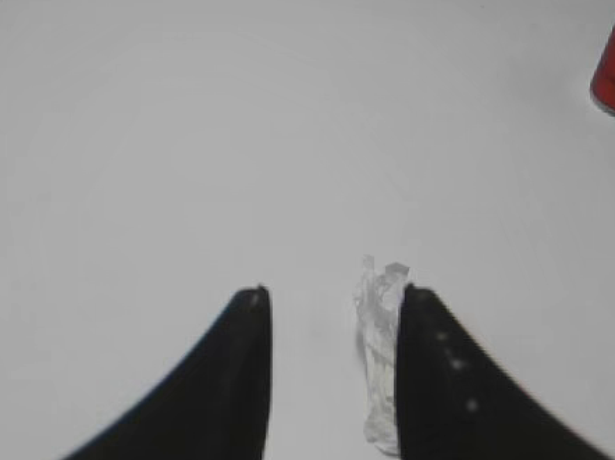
the waste paper wad at (x=381, y=362) lateral position vs fingertips	29 millimeters right.
axial distance tip to the waste paper wad at (x=381, y=362)	212 millimeters.
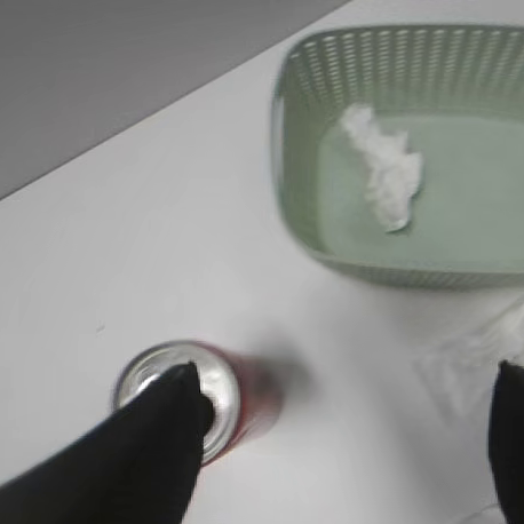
the basket at (x=471, y=257) lateral position vs fingertips	92 millimeters right.
axial distance tip to the basket at (x=471, y=257)	275 millimeters.
